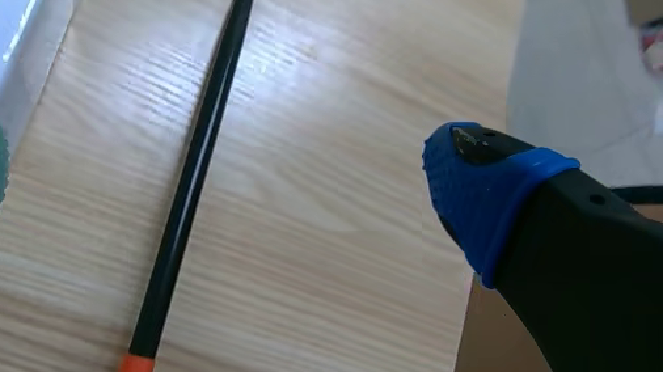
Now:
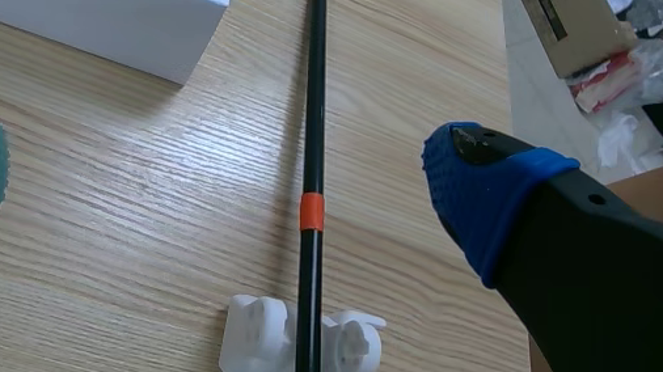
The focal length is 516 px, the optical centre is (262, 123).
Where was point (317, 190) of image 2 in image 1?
[149, 352]
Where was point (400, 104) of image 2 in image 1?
[326, 182]
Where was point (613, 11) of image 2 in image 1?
out of view
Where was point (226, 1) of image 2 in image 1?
out of view
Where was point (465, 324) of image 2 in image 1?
out of view
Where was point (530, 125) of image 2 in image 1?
[581, 80]
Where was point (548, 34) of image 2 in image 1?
out of view
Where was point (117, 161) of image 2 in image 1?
out of view
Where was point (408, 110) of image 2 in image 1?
[336, 191]
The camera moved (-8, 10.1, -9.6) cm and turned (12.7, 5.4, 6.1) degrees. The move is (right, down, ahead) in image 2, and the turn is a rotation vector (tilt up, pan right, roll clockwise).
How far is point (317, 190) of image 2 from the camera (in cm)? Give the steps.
Same point in image 1: (149, 352)
Lens distortion: small
With the camera's turn undone = (149, 352) rotated by (-12.7, -5.4, -6.1) degrees = (113, 531)
Shift in y = 531 − 190 = 341 px
Pixels from centre = 531 − 123 = 408 px
Depth = (focal length × move down − pixels from centre × move ahead) / shift = (516 × 10.1 − 408 × (-9.6)) / 341 = (5211.6 − (-3916.8)) / 341 = 9128.4 / 341 = 26.8 cm
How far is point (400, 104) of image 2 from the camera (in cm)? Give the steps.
Same point in image 1: (326, 182)
Lens distortion: small
With the camera's turn undone = (326, 182) rotated by (-12.7, -5.4, -6.1) degrees = (291, 297)
Shift in y = 297 − 104 = 193 px
Pixels from centre = 297 − 123 = 174 px
Depth = (focal length × move down − pixels from centre × move ahead) / shift = (516 × 10.1 − 174 × (-9.6)) / 193 = (5211.6 − (-1670.4)) / 193 = 6882 / 193 = 35.7 cm
